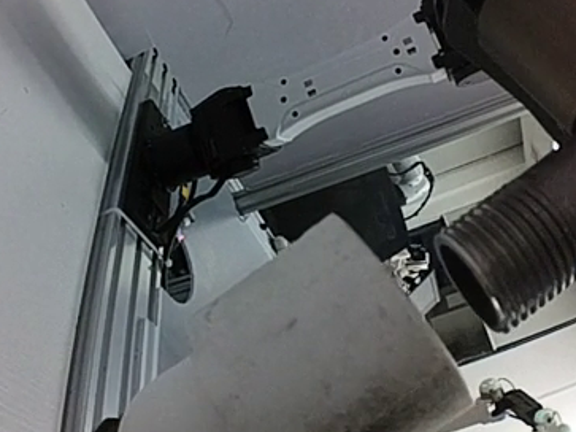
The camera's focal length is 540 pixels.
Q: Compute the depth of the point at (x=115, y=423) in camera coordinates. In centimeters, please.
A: Estimated at 9.0 cm.
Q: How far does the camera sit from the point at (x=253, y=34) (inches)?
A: The camera is 27.4 in from the point at (x=253, y=34).
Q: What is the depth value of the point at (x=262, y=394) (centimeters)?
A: That's 7.1 cm.
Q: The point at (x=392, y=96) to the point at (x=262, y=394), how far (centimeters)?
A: My estimate is 74.8 cm.
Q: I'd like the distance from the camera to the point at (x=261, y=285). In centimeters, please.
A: I'd say 8.0 cm.
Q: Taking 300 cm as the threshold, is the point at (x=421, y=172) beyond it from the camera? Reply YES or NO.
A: NO
